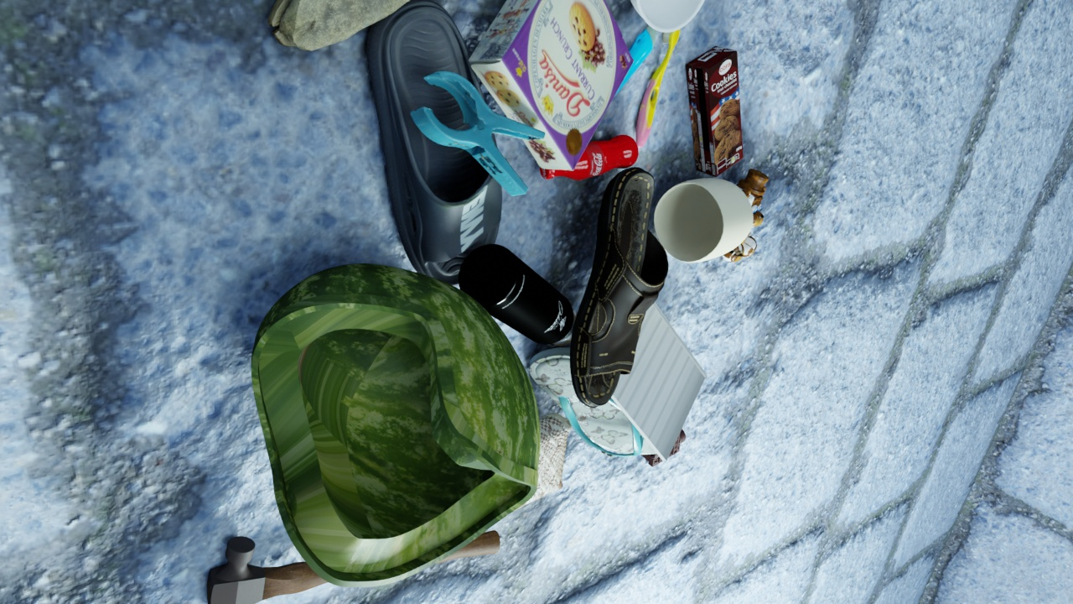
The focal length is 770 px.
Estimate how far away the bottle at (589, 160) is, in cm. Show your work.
Edge pixels: (540, 174), (637, 145)
Actual size across the view ≈ 10.7 cm
Size in the image = √((637 - 540)² + (174 - 145)²) = 101 px
Distance = focal length × actual size / size in the image = 770 × 10.7 / 101 = 81.6 cm
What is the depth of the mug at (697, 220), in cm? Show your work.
Edge pixels: (653, 220), (753, 220)
Actual size across the view ≈ 12.4 cm
Size in the image = 753 - 653 = 100 px
Distance = focal length × actual size / size in the image = 770 × 12.4 / 100 = 95.5 cm
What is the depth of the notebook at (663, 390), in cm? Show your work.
Edge pixels: (655, 304), (664, 457)
Actual size across the view ≈ 19.0 cm
Size in the image = √((664 - 655)² + (457 - 304)²) = 153 px
Distance = focal length × actual size / size in the image = 770 × 19.0 / 153 = 95.6 cm
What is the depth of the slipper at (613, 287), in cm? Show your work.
Edge pixels: (648, 171), (593, 407)
Actual size across the view ≈ 26.4 cm
Size in the image = √((648 - 593)² + (407 - 171)²) = 242 px
Distance = focal length × actual size / size in the image = 770 × 26.4 / 242 = 84.0 cm
